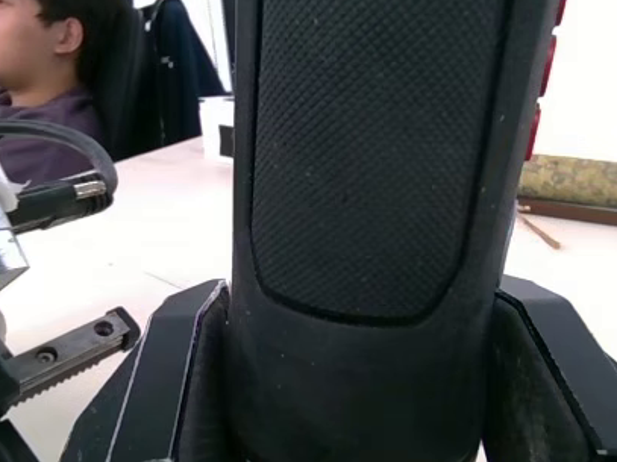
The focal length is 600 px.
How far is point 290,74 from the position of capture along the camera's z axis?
0.211 ft

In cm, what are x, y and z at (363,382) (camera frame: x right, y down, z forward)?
(0.6, 1.8, 7.0)

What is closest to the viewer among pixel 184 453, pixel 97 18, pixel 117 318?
pixel 184 453

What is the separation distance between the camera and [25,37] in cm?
91.0

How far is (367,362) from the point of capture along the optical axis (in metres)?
0.070

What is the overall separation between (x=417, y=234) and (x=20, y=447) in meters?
0.123

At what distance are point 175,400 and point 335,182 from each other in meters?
0.030

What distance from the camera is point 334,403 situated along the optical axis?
7.2cm

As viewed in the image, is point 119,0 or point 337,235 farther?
point 119,0

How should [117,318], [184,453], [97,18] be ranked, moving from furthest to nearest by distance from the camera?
[97,18] → [117,318] → [184,453]

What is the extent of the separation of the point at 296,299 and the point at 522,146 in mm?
30

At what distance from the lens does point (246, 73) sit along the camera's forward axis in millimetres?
68

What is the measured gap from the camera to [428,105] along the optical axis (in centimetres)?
6.2

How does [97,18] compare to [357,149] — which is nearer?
[357,149]

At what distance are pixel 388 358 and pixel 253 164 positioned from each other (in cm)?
2.7

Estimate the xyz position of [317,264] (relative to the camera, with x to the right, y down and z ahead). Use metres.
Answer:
(0.001, 0.004, 0.068)

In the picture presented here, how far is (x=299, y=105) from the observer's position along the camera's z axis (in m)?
0.065

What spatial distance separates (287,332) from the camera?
0.071m

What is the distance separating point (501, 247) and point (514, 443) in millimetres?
25

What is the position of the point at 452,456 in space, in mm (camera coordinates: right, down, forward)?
(19, 30, 77)

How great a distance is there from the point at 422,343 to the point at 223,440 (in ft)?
0.107

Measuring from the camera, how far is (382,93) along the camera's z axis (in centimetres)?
6.2

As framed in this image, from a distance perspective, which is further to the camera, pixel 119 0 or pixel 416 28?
pixel 119 0
